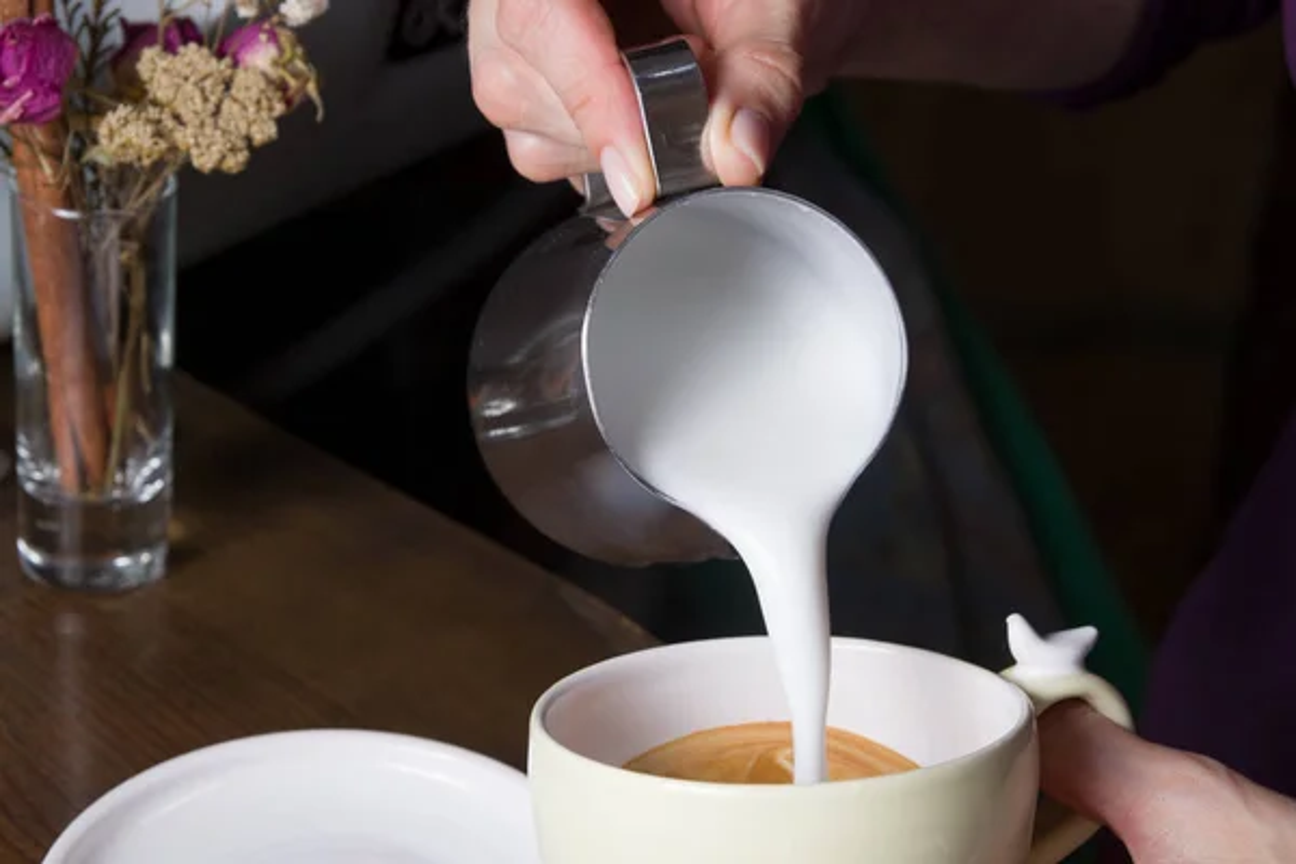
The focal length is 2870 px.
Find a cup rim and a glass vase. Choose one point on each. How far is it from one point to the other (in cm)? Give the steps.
Cup rim: at (780, 791), depth ~ 52.9 cm
Glass vase: at (93, 392), depth ~ 76.0 cm
Offset across the image ~ 18.8 cm
Depth offset = 76.0 - 52.9 = 23.1 cm
Straight-line distance = sqrt(offset across the image**2 + depth offset**2) = sqrt(18.8**2 + 23.1**2) = 29.8 cm
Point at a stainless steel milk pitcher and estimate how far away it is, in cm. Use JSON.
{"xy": [582, 290], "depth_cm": 65.7}
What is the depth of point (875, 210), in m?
1.036
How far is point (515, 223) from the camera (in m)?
1.054
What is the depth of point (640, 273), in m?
0.620
